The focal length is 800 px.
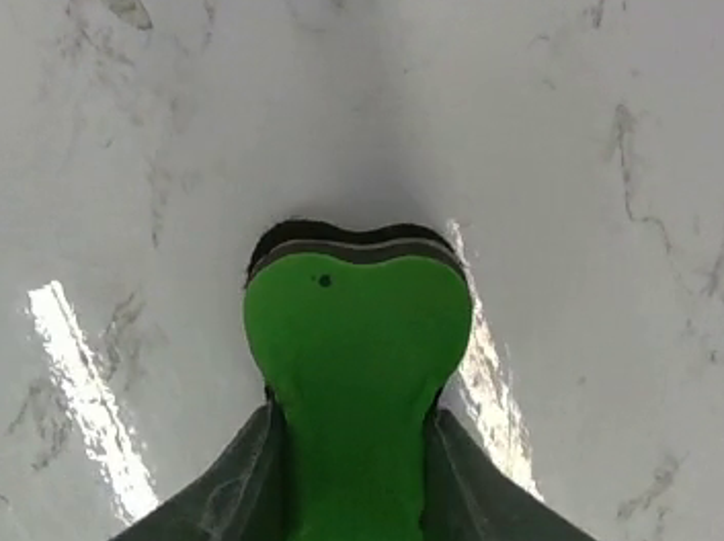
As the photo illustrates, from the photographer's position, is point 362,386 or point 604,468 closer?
point 362,386

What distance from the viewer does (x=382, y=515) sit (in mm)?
138

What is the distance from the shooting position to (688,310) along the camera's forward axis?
153 mm

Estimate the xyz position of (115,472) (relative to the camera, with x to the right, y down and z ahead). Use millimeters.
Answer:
(-48, 40, 155)

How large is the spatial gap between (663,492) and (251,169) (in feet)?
0.341

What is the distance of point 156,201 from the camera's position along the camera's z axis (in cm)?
14.6

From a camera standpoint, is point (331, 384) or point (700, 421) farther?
point (700, 421)

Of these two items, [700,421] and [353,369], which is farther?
[700,421]

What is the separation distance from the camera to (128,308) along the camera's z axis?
15.0cm

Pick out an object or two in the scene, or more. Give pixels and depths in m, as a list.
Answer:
- eraser (357, 406): 0.133 m

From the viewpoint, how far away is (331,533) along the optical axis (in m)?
0.138

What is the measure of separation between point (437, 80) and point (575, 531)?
0.085 meters

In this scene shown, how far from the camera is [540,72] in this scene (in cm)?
14.5

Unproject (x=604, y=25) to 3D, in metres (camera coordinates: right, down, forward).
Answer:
(0.043, -0.043, 0.144)

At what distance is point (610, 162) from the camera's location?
0.486 feet

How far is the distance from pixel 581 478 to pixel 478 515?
0.075 metres

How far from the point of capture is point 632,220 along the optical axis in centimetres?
15.0

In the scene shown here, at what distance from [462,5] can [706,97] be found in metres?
0.048
